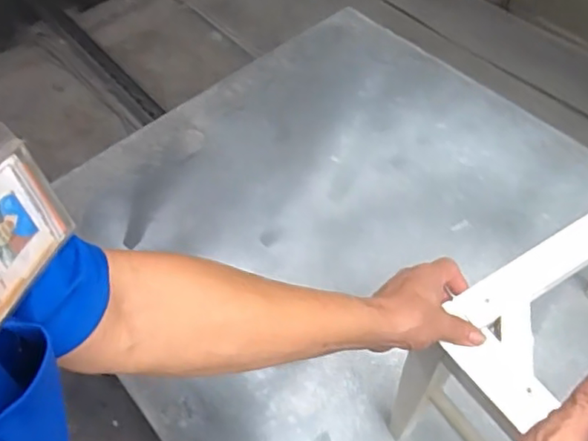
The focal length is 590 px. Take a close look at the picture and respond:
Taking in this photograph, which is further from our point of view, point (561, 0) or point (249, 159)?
point (561, 0)

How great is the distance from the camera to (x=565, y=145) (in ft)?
4.05

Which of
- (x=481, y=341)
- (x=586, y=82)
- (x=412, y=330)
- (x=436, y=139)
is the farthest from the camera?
(x=586, y=82)

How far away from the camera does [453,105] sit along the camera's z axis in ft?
4.40

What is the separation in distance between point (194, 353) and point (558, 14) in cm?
199.4

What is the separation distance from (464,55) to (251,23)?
0.84 metres

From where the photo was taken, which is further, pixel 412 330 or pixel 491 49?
pixel 491 49

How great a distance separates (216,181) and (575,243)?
794mm

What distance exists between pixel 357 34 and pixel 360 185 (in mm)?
482

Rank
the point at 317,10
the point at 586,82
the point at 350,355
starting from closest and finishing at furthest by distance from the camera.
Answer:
the point at 350,355 → the point at 586,82 → the point at 317,10

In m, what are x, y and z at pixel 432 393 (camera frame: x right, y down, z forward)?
(0.170, 0.212, 0.734)

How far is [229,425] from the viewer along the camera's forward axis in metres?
0.98

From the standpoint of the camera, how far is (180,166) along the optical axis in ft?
4.31

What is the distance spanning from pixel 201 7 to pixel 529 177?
165.0cm

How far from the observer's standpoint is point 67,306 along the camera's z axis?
35.6 cm

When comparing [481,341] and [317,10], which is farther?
[317,10]

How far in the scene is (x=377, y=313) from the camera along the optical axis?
52.6cm

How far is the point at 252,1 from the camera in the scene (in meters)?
2.31

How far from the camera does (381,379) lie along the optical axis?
102.8 cm

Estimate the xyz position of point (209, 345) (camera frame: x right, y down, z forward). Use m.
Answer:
(-0.065, 0.096, 0.450)

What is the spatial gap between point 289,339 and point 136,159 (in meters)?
0.94

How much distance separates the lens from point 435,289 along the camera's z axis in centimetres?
57.1

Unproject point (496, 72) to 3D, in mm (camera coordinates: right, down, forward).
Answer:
(679, -499, 1998)
